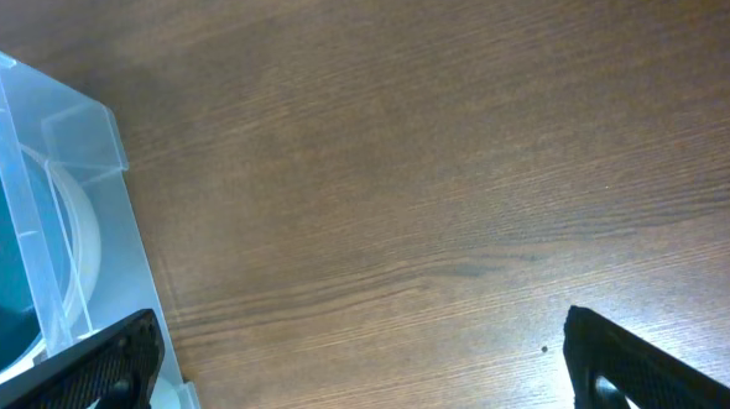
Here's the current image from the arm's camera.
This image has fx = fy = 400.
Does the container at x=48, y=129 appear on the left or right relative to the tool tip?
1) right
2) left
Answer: 2) left
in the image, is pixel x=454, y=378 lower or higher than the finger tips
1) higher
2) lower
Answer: 2) lower
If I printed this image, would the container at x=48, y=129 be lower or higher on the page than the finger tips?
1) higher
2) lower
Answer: 1) higher
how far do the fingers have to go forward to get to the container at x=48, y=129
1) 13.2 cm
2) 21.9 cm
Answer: 2) 21.9 cm
